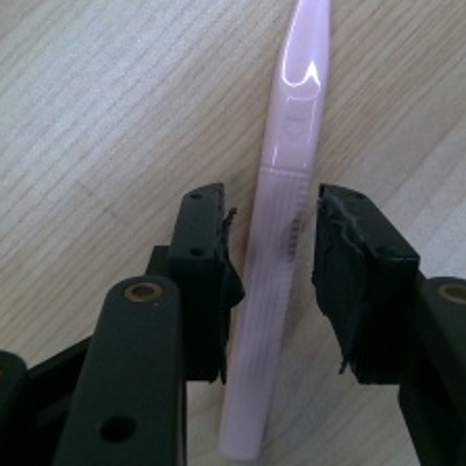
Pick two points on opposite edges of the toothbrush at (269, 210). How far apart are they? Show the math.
Real size ≈ 1.3 cm
Edge pixels: (252, 208), (303, 216)
Apparent size = √((303 − 252)² + (216 − 208)²) = 52 px
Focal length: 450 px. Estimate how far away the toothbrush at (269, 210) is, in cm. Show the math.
Depth = focal length × real size ÷ apparent size = 450 × 1.3 ÷ 52 = 11.2 cm
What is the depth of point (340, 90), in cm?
11.0
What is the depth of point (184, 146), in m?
0.113
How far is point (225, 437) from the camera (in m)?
0.128
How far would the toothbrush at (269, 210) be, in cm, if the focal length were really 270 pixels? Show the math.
Depth = focal length × real size ÷ apparent size = 270 × 1.3 ÷ 52 = 6.8 cm
